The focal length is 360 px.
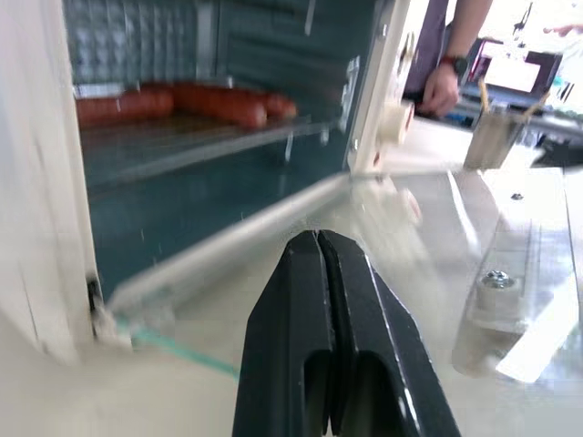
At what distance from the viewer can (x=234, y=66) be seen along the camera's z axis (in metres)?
0.375

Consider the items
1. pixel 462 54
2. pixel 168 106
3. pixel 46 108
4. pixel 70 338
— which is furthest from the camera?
pixel 462 54

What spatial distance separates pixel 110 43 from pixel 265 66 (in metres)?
0.139

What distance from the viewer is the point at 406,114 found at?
1.136 ft

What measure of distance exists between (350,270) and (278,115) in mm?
255

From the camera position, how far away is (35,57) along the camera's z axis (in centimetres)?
9.6

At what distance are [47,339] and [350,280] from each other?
14.8cm

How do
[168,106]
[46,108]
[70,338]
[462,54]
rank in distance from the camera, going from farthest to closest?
[462,54], [168,106], [70,338], [46,108]

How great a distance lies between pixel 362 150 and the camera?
0.347 meters

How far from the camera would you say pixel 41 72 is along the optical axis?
9.8cm

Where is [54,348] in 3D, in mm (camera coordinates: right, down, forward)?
(-103, 56, 154)

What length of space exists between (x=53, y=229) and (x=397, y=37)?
0.928 feet

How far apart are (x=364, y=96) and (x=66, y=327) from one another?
284 millimetres

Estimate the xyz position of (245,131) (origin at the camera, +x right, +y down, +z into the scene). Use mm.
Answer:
(-35, -68, 276)

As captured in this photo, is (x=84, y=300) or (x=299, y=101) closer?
(x=84, y=300)

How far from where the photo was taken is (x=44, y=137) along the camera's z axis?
0.105m

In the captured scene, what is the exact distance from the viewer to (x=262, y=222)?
24.9 cm

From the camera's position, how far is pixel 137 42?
1.051 ft

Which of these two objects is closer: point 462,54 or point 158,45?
point 158,45

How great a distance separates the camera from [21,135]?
0.104 metres

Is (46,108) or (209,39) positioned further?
(209,39)

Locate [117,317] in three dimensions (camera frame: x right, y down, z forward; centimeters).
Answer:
(-7.0, 3.9, 14.4)
